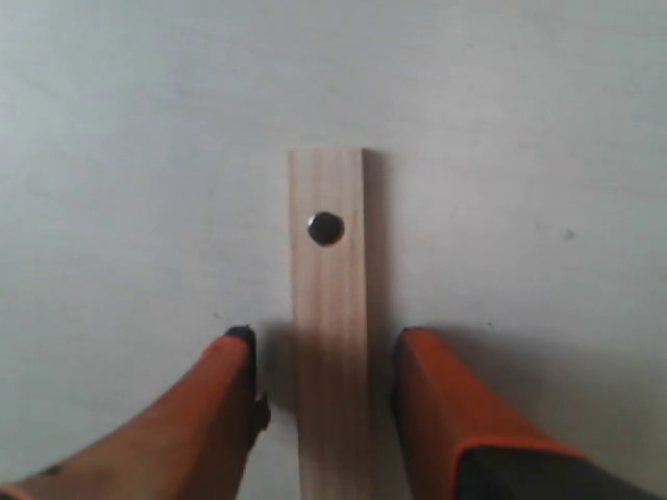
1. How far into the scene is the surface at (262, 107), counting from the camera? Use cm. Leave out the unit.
12.1
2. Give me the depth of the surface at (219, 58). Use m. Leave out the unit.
0.120
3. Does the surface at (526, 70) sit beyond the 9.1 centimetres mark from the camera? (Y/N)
Y
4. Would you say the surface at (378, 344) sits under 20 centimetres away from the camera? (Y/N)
Y
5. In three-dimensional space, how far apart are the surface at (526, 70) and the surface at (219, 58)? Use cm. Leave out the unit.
7.0
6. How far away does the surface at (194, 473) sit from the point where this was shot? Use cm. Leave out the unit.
6.7
